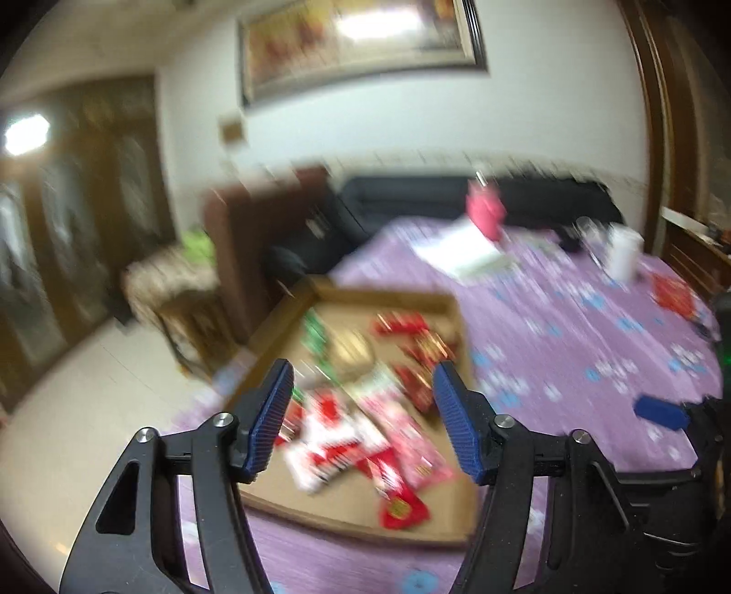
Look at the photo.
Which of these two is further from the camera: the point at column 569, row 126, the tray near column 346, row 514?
The point at column 569, row 126, it's more distant.
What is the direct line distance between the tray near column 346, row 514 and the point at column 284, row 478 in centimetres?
I'd say 5.9 centimetres.
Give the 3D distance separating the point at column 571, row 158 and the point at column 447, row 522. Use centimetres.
Around 199.5 centimetres, point to point.
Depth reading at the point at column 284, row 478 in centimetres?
18.6 centimetres, roughly.
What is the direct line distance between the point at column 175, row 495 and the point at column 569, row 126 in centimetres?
The distance is about 209.7 centimetres.
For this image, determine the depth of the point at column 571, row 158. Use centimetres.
Roughly 125.8 centimetres from the viewpoint.
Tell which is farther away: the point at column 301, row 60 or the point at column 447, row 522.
It's the point at column 301, row 60.
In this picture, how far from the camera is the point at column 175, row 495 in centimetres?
Somewhere near 5.2 centimetres.
